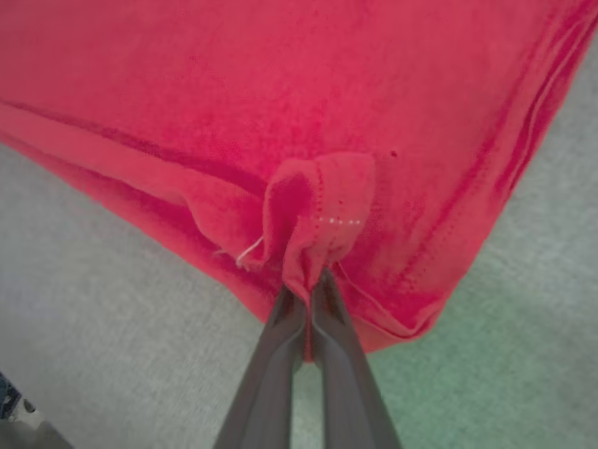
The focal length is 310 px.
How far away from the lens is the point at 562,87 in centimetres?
11.0

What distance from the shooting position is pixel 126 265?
0.481ft

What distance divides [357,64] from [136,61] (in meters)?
0.105

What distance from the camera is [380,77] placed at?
12.3 centimetres

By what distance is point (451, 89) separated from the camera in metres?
0.118

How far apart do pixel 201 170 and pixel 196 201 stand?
18 millimetres

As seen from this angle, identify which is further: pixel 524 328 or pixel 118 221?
pixel 118 221

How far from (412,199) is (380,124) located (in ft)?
0.106

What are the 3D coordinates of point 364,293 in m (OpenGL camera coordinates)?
(0.024, -0.026, -0.116)

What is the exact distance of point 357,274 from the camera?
0.387 feet

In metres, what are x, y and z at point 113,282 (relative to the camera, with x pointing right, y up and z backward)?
(-0.089, -0.028, -0.147)

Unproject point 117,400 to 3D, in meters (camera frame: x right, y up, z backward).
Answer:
(-0.087, -0.084, -0.146)

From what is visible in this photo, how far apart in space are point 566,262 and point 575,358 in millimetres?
37

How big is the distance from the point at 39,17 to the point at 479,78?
8.68 inches

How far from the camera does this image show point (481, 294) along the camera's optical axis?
11.9 cm

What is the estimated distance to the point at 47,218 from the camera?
0.520 ft

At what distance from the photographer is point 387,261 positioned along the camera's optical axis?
0.383 feet

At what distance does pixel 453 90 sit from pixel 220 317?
0.436 feet

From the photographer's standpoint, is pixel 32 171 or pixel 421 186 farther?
pixel 32 171

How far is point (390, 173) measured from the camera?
0.120 m

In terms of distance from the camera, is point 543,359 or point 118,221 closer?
point 543,359
